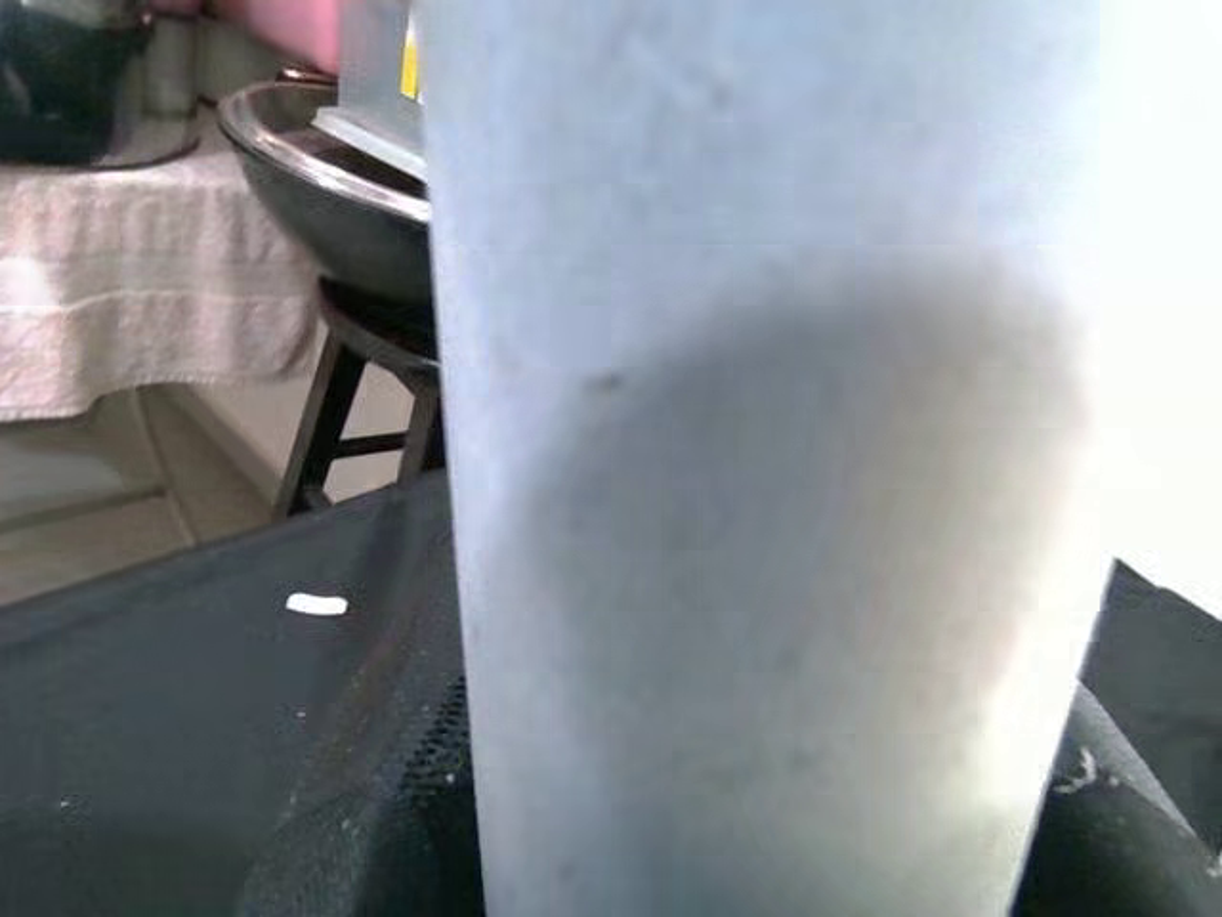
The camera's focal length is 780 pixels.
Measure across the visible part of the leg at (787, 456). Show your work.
Actual span ≈ 4.3 cm
Edges: (449, 464), (1098, 450)
Span in the image = √((1098 - 449)² + (464 - 450)²) = 649 px
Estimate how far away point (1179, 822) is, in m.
0.06
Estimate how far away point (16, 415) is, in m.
0.64
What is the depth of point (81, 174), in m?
0.57
